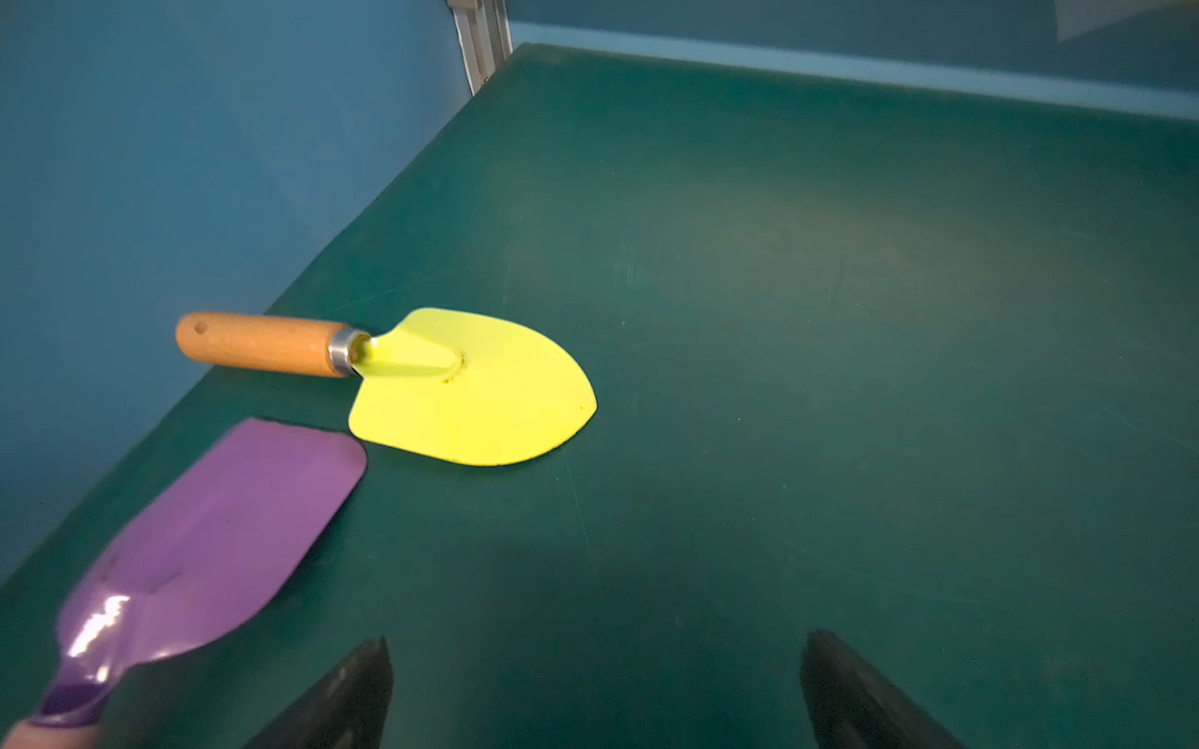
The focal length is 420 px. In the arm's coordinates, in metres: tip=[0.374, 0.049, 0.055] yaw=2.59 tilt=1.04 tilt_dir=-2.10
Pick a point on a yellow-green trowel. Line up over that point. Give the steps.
Yellow-green trowel: at (474, 395)
Where the gripper would land: (591, 670)
Error right in the picture ≈ -0.050 m
Error up in the picture ≈ 0.097 m
Picture right, in the arm's axes = (cos(yaw), sin(yaw)) = (cos(2.59), sin(2.59)) = (-0.852, 0.524)
Picture up, in the arm's axes = (-sin(yaw), cos(yaw)) = (-0.524, -0.852)
Move = error right × picture right + error up × picture up = -0.050 × (-0.852, 0.524) + 0.097 × (-0.524, -0.852) = (-0.008, -0.109) m
New position = tip + move = (0.374, 0.049) + (-0.008, -0.109) = (0.366, -0.060) m
Length of the move = √((-0.008)² + (-0.109)²) = 0.109 m
Lined up to begin with (within 0.02 m)? 0.109 ≥ 0.02, so no
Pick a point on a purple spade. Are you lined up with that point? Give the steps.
Purple spade: at (215, 537)
Where the gripper would land: (591, 670)
Error right in the picture ≈ -0.135 m
Error up in the picture ≈ 0.040 m
Picture right, in the arm's axes = (cos(yaw), sin(yaw)) = (cos(2.59), sin(2.59)) = (-0.852, 0.524)
Picture up, in the arm's axes = (-sin(yaw), cos(yaw)) = (-0.524, -0.852)
Move = error right × picture right + error up × picture up = -0.135 × (-0.852, 0.524) + 0.040 × (-0.524, -0.852) = (0.094, -0.105) m
New position = tip + move = (0.374, 0.049) + (0.094, -0.105) = (0.468, -0.056) m
Length of the move = √(0.094² + (-0.105)²) = 0.141 m
Lined up (within 0.02 m)? 0.141 ≥ 0.02, so no
